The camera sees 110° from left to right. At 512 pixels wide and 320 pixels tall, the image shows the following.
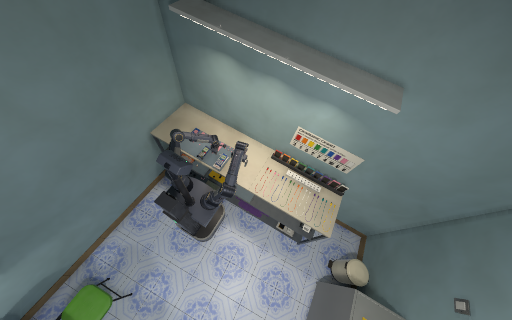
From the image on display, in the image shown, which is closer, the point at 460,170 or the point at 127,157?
the point at 460,170

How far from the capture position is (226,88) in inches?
64.36

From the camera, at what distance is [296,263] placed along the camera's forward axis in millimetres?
2221

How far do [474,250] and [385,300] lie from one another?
0.858 meters

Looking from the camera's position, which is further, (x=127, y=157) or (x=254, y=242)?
(x=254, y=242)

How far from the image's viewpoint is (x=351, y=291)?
4.919 feet

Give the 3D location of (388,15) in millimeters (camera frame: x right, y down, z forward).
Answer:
(589, -642, 804)

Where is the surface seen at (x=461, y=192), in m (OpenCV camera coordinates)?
(1.441, 0.228, 1.269)

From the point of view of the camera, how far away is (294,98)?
53.67 inches

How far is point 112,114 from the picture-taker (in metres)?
1.432

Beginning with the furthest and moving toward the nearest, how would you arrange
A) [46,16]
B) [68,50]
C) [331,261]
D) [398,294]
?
[331,261] > [398,294] > [68,50] > [46,16]

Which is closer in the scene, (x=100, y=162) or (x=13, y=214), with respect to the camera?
(x=13, y=214)

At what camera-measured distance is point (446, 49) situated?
79.5cm

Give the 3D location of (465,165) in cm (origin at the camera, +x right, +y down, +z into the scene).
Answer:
(129.7, 3.4, 112.0)

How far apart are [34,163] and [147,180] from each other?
1.140 m

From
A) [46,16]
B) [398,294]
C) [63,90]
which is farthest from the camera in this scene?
[398,294]

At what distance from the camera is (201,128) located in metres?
1.987

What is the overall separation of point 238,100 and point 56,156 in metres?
1.377

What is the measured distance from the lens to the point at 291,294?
6.756 feet

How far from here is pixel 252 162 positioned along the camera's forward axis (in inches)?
73.48

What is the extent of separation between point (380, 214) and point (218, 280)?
190.4 centimetres

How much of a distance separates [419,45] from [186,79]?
177.2cm

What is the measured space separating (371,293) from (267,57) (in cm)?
243.2
